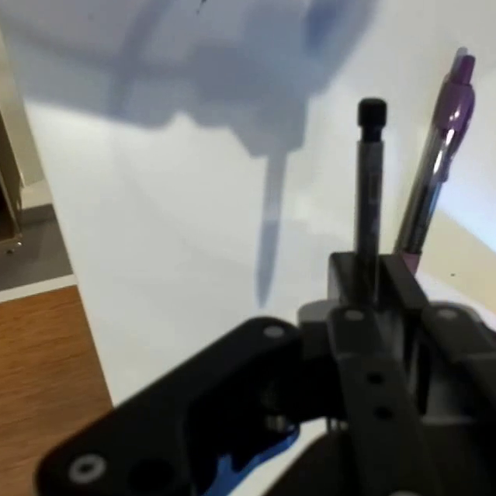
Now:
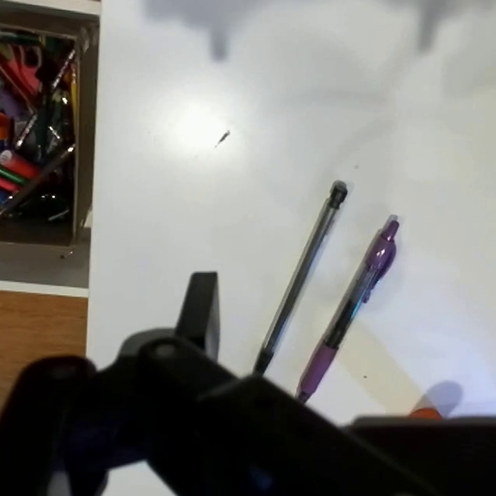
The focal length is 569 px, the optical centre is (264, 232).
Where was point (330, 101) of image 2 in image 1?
out of view
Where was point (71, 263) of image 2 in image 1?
[22, 256]
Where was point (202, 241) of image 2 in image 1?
[213, 165]
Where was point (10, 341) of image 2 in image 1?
out of view
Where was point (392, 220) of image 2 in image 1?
[463, 56]
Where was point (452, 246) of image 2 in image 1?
out of view
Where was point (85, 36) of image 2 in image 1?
out of view
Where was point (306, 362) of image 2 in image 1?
hidden
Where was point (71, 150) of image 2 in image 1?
out of view
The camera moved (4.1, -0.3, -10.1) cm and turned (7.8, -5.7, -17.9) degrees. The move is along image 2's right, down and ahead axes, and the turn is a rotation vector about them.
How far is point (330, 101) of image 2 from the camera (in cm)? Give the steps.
In image 1: out of view, so can't triangulate
Estimated depth ≈ 28.7 cm
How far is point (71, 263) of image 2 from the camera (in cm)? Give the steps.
In image 1: (22, 256)
Lens distortion: small
Without the rotation = (22, 256) rotated by (-7.8, 5.7, 17.9) degrees = (77, 266)
Disparity in x = 77 - 71 = 6 px, too small to triangulate
Estimated depth ≈ 68.4 cm
